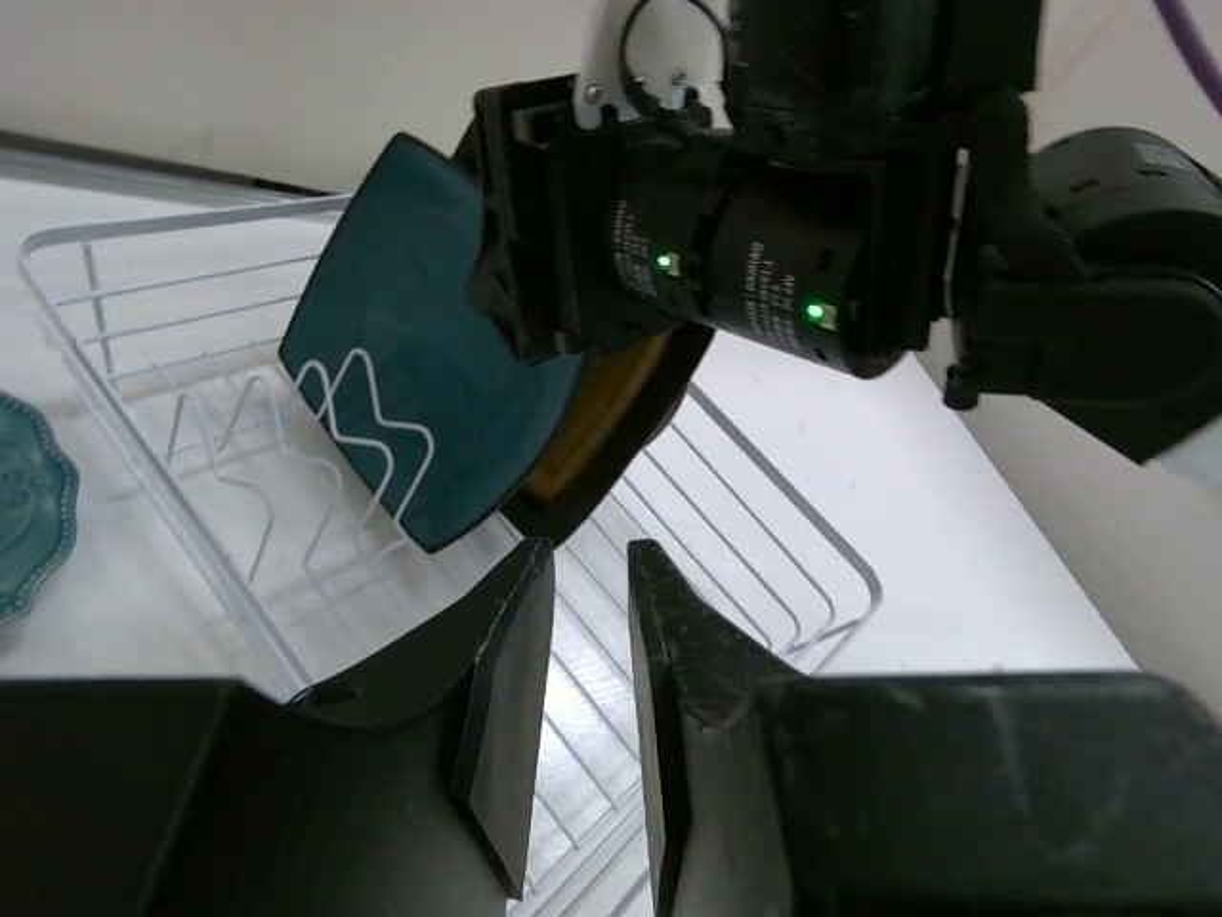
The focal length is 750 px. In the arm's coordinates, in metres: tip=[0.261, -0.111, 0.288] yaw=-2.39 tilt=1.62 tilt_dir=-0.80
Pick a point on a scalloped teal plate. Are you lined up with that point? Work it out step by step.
Scalloped teal plate: pixel (41, 476)
Where the gripper would land, going straight down: (351, 882)
Error right in the picture ≈ -0.193 m
Error up in the picture ≈ 0.158 m
Picture right, in the arm's axes = (cos(yaw), sin(yaw)) = (cos(-2.39), sin(-2.39)) = (-0.731, -0.683)
Picture up, in the arm's axes = (-sin(yaw), cos(yaw)) = (0.683, -0.731)
Move = error right · picture right + error up · picture up = -0.193 · (-0.731, -0.683) + 0.158 · (0.683, -0.731) = (0.249, 0.016) m
Target = tip + move = (0.261, -0.111) + (0.249, 0.016) = (0.510, -0.095) m
Length of the move = √(0.249² + 0.016²) = 0.250 m
Lined up (within 0.02 m)? 0.250 ≥ 0.02, so no
